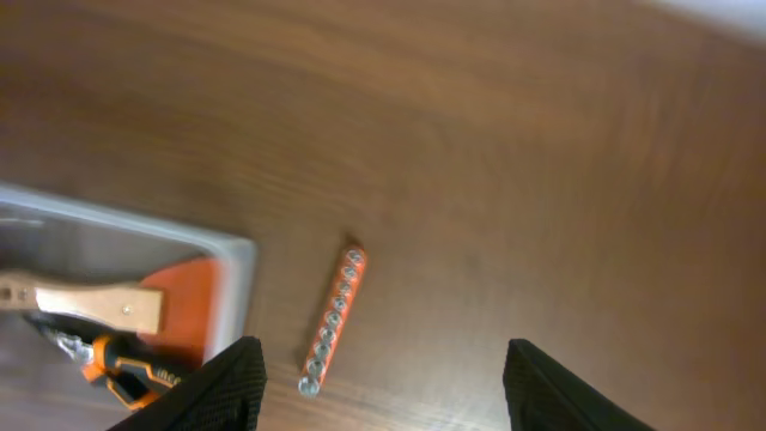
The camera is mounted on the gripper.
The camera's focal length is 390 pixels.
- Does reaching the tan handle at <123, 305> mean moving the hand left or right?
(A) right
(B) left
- (B) left
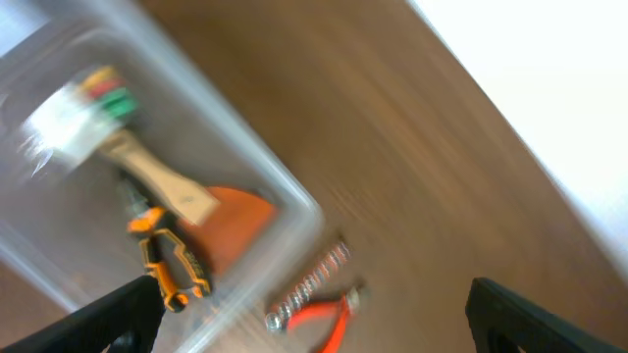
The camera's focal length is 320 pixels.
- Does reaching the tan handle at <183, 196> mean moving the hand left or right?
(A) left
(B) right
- (A) left
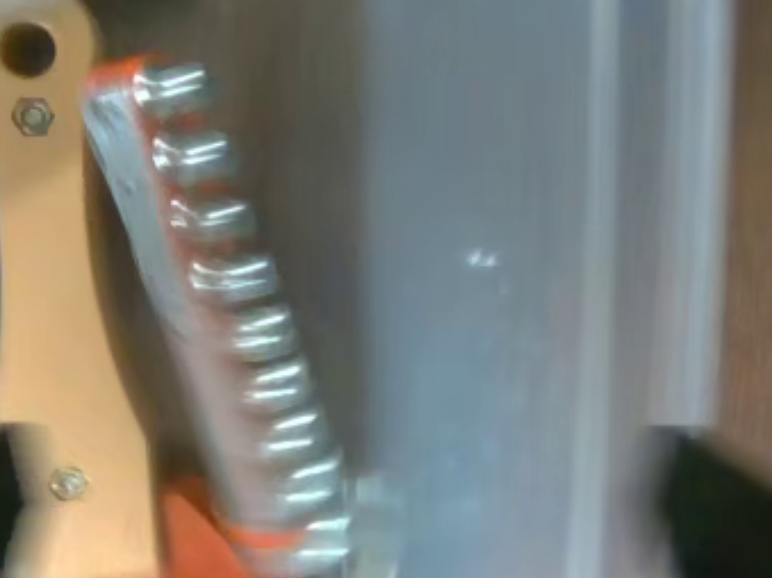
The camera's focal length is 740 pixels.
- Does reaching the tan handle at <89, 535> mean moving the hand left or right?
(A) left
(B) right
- (A) left
